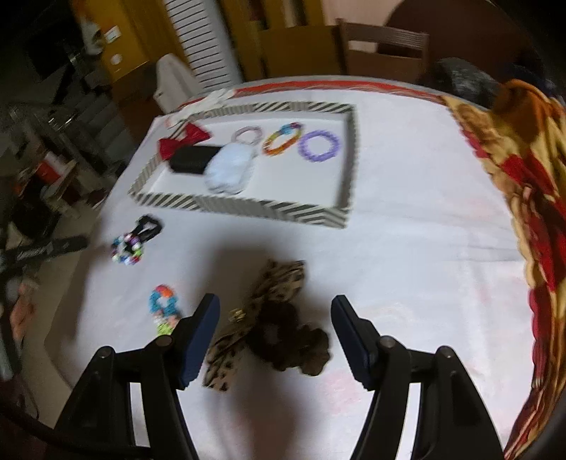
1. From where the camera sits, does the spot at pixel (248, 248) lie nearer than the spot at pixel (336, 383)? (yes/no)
no
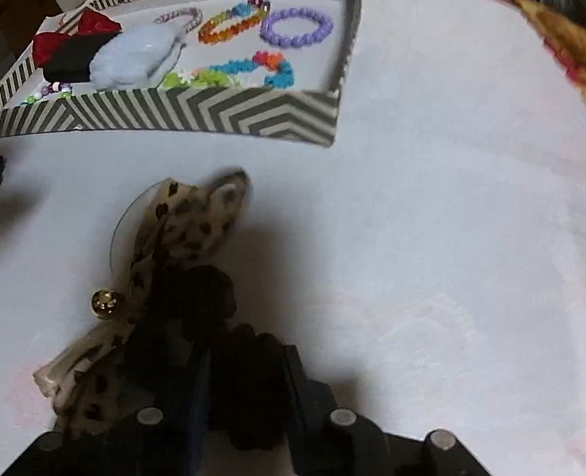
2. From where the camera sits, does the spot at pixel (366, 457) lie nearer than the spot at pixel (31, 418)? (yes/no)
yes
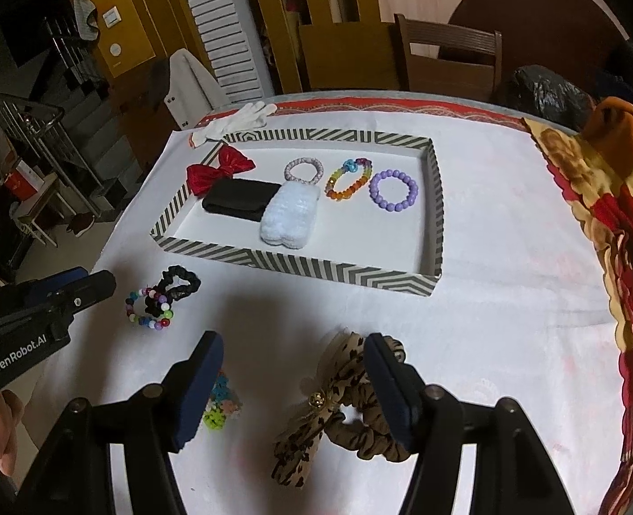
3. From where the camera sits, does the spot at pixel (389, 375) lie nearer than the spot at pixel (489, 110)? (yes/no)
yes
